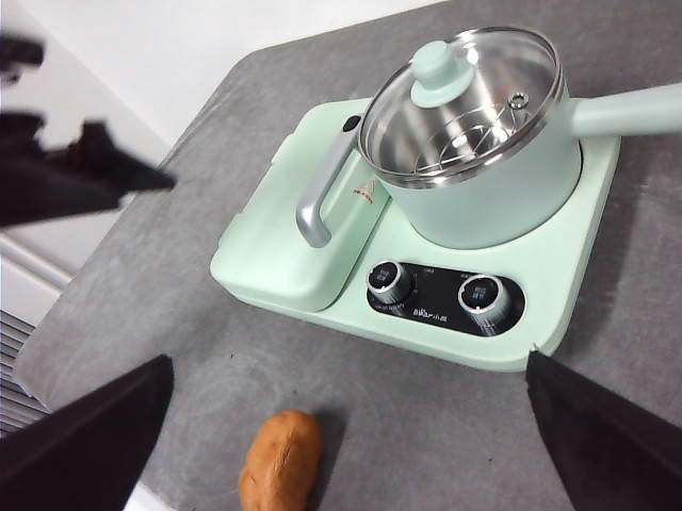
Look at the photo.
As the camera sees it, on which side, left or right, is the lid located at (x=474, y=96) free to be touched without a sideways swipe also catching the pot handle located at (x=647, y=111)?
left

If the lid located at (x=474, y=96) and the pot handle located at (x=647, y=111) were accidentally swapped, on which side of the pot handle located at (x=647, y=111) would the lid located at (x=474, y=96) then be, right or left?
right

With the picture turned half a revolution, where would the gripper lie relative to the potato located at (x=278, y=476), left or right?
left

